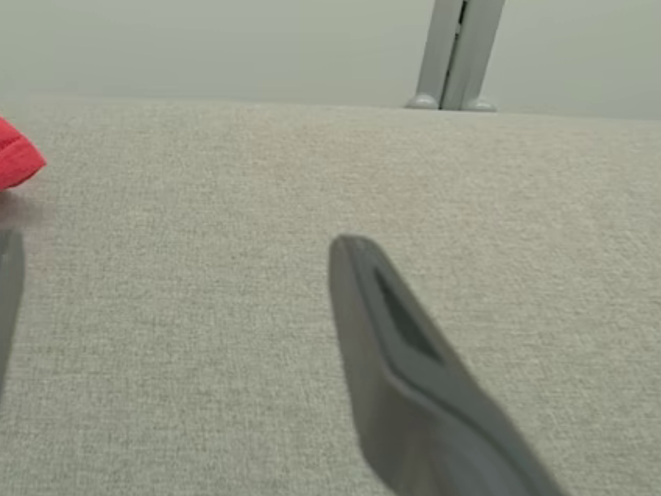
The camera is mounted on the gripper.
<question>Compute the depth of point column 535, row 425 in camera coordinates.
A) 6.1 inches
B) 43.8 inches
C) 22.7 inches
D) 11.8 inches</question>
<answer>D</answer>
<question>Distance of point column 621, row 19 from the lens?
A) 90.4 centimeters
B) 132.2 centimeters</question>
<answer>A</answer>
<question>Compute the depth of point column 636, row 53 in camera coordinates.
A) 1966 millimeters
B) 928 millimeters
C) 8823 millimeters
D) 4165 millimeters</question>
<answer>B</answer>
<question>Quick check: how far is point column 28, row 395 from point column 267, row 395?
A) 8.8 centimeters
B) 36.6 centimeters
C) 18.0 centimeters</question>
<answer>A</answer>
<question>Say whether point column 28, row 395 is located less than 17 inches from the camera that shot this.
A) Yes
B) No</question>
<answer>A</answer>
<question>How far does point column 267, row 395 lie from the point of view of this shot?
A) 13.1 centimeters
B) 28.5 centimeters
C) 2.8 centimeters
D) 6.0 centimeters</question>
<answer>B</answer>
